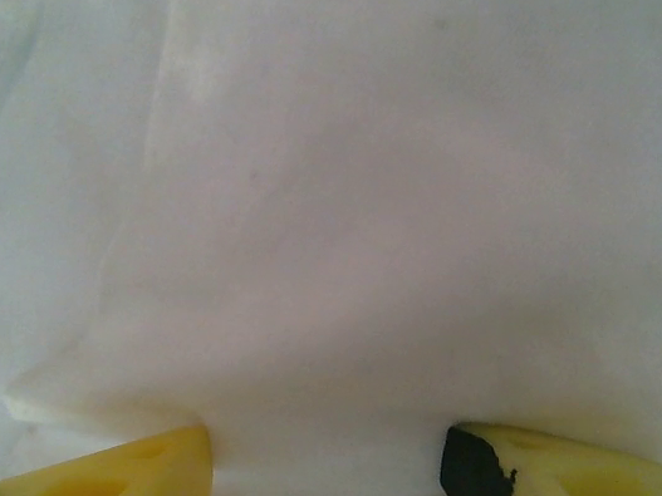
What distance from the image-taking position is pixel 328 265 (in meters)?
0.079

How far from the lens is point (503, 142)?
0.070 m

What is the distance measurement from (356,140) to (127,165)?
3.9 centimetres

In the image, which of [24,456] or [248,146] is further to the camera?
[24,456]

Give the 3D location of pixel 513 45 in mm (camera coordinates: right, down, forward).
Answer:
(24, -27, 66)

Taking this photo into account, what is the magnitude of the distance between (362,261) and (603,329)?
0.128ft

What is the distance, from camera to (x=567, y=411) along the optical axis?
78mm

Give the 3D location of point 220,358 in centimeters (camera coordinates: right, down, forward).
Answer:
(-2.0, 2.0, 8.7)

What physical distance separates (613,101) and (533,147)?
0.011 meters

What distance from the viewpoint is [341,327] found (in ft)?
0.264

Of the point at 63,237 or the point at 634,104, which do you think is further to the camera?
the point at 63,237

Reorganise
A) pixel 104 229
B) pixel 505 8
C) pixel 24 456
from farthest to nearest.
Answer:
pixel 24 456 > pixel 104 229 > pixel 505 8

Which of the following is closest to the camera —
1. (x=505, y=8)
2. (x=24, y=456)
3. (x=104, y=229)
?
(x=505, y=8)

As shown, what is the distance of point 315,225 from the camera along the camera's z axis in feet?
0.252

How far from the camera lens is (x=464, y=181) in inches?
2.89

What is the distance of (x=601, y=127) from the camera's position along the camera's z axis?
67 mm

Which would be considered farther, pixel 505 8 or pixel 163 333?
pixel 163 333

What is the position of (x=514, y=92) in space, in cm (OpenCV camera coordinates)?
(2.5, -2.1, 6.8)

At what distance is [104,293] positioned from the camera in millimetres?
92

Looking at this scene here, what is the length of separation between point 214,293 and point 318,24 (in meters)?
0.046

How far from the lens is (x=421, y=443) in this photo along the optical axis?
3.38 inches

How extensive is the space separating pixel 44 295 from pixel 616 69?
106 mm
